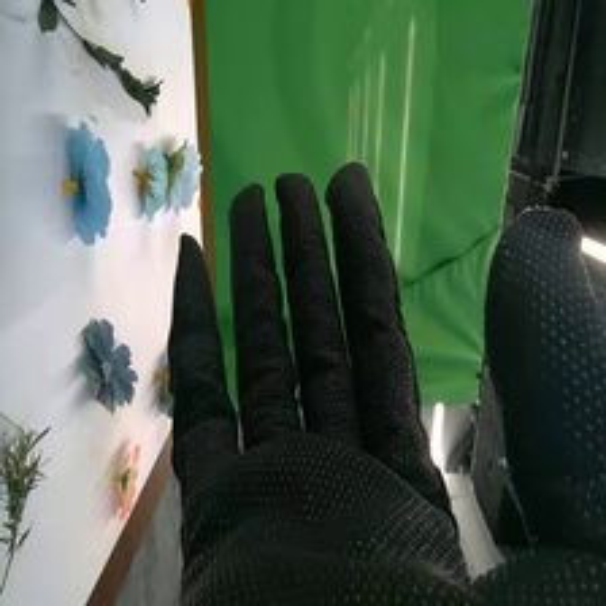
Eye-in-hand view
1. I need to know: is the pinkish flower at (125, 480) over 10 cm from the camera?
yep
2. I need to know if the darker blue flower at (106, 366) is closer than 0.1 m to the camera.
nope
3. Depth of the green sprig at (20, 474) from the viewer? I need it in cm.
18.7 cm
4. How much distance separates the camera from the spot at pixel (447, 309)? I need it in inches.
64.9 in
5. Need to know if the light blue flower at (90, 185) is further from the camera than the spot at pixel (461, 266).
nope
